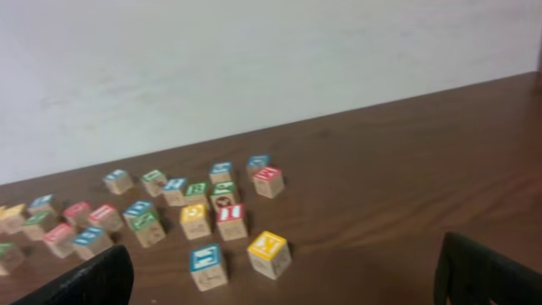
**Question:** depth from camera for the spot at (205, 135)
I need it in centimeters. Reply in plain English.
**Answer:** The spot at (205, 135) has a depth from the camera of 63.3 centimeters.

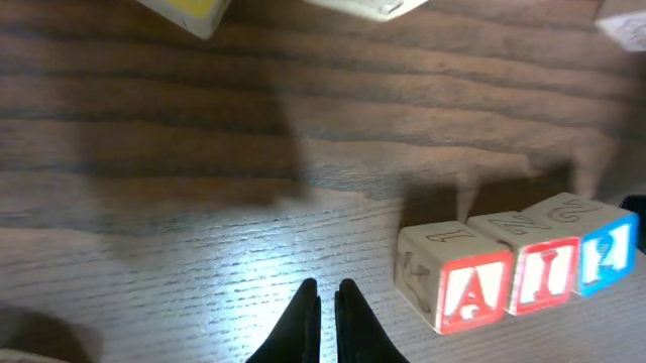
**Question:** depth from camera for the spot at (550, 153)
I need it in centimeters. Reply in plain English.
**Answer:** The spot at (550, 153) has a depth from the camera of 15.0 centimeters.

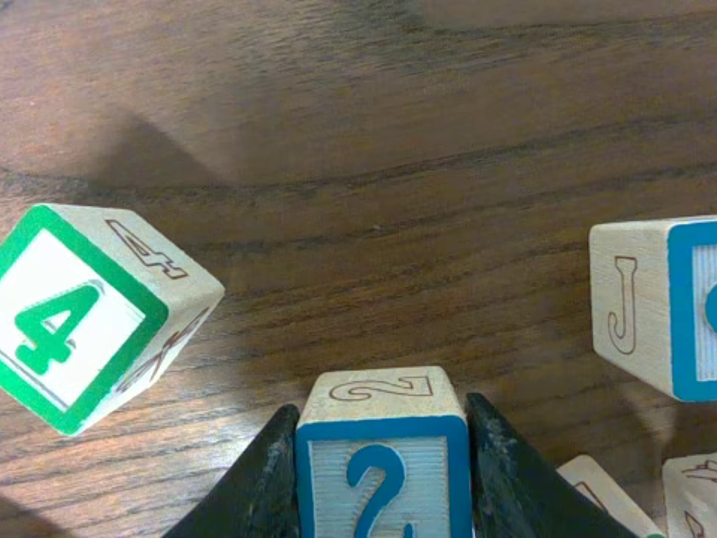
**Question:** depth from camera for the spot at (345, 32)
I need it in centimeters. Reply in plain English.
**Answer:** The spot at (345, 32) has a depth from the camera of 10.7 centimeters.

